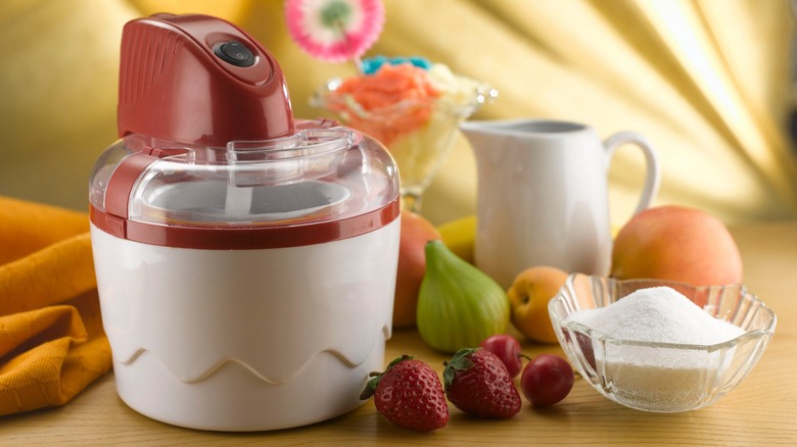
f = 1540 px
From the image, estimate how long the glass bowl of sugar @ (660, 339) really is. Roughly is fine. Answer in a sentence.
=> The longest visible dimension of the glass bowl of sugar @ (660, 339) is 121 millimeters.
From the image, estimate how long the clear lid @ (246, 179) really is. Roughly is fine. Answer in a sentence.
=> The longest visible dimension of the clear lid @ (246, 179) is 168 millimeters.
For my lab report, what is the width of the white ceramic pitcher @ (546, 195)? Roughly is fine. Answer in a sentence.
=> Side to side, the width of the white ceramic pitcher @ (546, 195) is about 133 millimeters.
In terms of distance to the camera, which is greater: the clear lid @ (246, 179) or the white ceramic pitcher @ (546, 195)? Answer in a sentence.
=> As for the clear lid @ (246, 179) and the white ceramic pitcher @ (546, 195), the farther away is the white ceramic pitcher.
